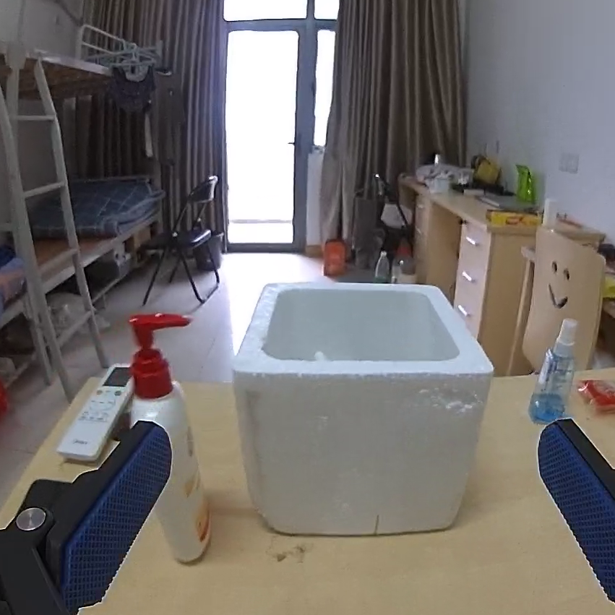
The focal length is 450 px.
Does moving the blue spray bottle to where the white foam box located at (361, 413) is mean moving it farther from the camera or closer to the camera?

closer

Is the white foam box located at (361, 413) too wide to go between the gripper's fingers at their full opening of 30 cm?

nope

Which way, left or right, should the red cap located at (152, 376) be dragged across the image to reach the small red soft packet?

right

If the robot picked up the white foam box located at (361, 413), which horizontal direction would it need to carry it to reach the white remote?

left

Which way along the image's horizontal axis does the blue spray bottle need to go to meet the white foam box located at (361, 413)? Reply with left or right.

left

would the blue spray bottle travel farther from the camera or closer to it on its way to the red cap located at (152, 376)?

closer

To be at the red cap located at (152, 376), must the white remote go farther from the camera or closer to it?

closer

